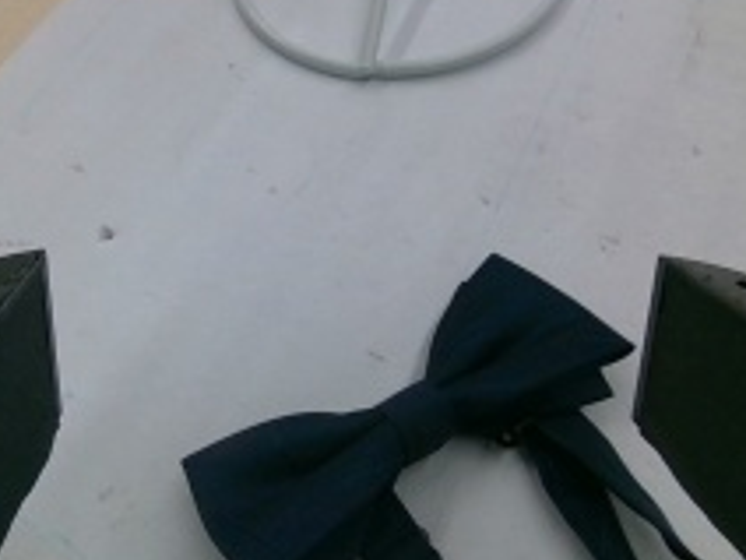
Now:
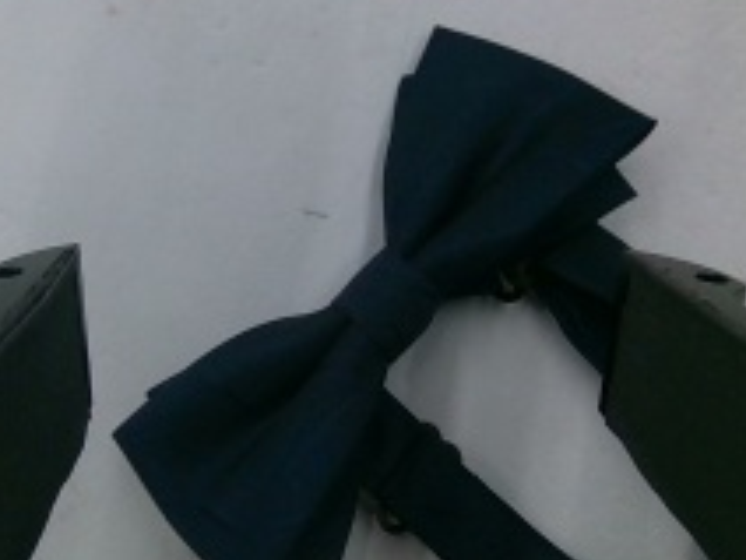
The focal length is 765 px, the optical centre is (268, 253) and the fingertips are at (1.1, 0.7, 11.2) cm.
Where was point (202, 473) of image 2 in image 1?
[243, 503]
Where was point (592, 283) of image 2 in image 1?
[570, 443]
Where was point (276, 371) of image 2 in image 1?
[319, 441]
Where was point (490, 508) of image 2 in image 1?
out of view
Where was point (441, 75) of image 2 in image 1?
[489, 284]
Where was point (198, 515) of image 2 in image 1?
[234, 531]
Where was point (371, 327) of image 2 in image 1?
[400, 425]
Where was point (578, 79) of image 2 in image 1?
[586, 310]
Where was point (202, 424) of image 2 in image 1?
[251, 469]
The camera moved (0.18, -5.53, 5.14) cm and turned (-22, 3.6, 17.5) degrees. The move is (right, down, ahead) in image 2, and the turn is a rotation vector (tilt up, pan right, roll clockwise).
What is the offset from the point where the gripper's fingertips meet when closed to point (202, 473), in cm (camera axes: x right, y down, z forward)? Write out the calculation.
Same point in image 1: (243, 503)
Lens distortion: small
Corrected for the turn = (243, 503) rotated by (22, -3.6, -17.5) degrees = (226, 209)
Parallax in y = 209 - 473 = -264 px
Pixels from centre = 209 - 253 = -44 px
Depth = (focal length * move down - pixels from centre * move ahead) / parallax = (765 * (-5.53) - (-44) * 5.14) / (-264) = (-4230.45 - (-226.16)) / (-264) = -4004.29 / (-264) = 15.2 cm
Right of the camera = (x - centre x) * depth / focal length = (202 - 268) * 15.2 / 765 = -1.3 cm
Down from the camera = (y - centre y) * depth / focal length = (473 - 253) * 15.2 / 765 = 4.4 cm
From the fingertips = (right, down, depth) - fingertips = (-1.3, 4.4, 15.2) - (1.1, 0.7, 11.2) = (-2.4, 3.7, 4.0) cm
Between the fingers? no
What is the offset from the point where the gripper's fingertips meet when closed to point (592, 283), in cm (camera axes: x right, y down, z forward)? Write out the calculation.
Same point in image 1: (570, 443)
Lens distortion: small
Corrected for the turn = (570, 443) rotated by (22, -3.6, -17.5) degrees = (514, 58)
Parallax in y = 58 - 283 = -225 px
Pixels from centre = 58 - 253 = -195 px
Depth = (focal length * move down - pixels from centre * move ahead) / parallax = (765 * (-5.53) - (-195) * 5.14) / (-225) = (-4230.45 - (-1002.3)) / (-225) = -3228.15 / (-225) = 14.3 cm
Right of the camera = (x - centre x) * depth / focal length = (592 - 268) * 14.3 / 765 = 6.1 cm
Down from the camera = (y - centre y) * depth / focal length = (283 - 253) * 14.3 / 765 = 0.6 cm
From the fingertips = (right, down, depth) - fingertips = (6.1, 0.6, 14.3) - (1.1, 0.7, 11.2) = (5.0, -0.1, 3.1) cm
Between the fingers? no
